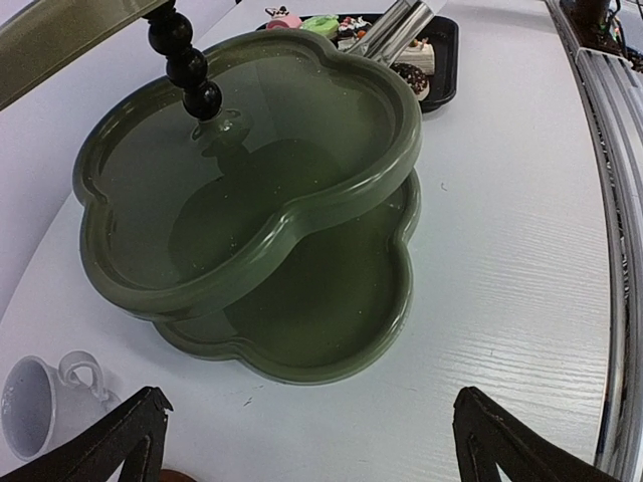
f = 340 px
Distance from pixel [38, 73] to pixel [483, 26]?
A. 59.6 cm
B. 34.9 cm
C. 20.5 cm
A
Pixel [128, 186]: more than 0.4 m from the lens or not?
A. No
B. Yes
A
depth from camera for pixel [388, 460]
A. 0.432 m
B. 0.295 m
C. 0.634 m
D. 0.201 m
D
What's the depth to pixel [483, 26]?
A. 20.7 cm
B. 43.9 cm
B
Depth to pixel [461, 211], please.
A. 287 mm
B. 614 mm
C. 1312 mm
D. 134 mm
A
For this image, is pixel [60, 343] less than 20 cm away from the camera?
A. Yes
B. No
B
